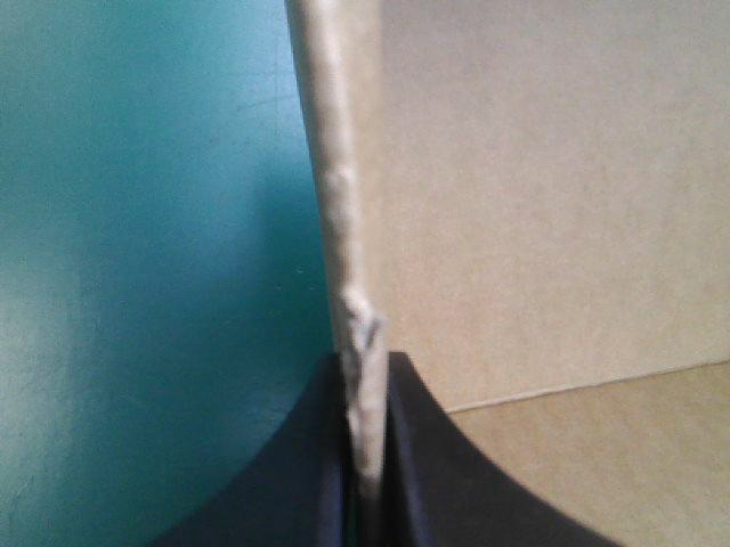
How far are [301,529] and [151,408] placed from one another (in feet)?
0.78

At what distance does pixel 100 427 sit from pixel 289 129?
0.563ft

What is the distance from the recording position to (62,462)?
26.6cm

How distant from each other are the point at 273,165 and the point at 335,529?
243 mm

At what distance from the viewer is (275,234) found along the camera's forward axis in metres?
0.29

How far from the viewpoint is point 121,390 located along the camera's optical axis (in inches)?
10.71

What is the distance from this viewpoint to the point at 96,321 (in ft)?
0.89

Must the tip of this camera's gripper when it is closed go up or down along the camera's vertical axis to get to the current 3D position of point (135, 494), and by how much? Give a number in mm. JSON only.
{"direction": "down", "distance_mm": 87}

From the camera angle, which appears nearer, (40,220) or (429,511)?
(429,511)

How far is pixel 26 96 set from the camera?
0.891 feet

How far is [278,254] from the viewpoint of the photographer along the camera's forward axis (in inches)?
11.34

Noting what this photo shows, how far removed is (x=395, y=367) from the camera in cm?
10.7

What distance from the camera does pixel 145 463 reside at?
0.893 ft

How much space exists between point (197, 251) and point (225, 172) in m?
0.04

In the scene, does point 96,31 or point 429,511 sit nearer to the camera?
point 429,511

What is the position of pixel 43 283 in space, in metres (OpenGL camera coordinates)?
(-0.149, -0.018, -0.269)

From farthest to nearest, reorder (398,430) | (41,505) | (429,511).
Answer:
1. (41,505)
2. (398,430)
3. (429,511)

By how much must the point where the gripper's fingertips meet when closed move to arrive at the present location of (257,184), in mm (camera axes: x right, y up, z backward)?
(-54, 63, -168)

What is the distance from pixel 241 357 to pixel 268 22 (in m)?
0.17

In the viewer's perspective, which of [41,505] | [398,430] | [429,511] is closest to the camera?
[429,511]

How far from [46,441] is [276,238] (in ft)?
0.47

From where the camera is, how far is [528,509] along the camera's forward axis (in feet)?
0.21

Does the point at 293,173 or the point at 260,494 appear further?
the point at 293,173

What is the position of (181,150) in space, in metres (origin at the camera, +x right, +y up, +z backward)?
(-0.089, 0.047, -0.283)

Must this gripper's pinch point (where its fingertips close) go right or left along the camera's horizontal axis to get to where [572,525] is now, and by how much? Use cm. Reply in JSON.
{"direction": "right", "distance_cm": 2.1}

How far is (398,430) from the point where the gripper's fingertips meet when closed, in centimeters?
3.5

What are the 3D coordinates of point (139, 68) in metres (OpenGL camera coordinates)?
(-0.109, 0.088, -0.282)
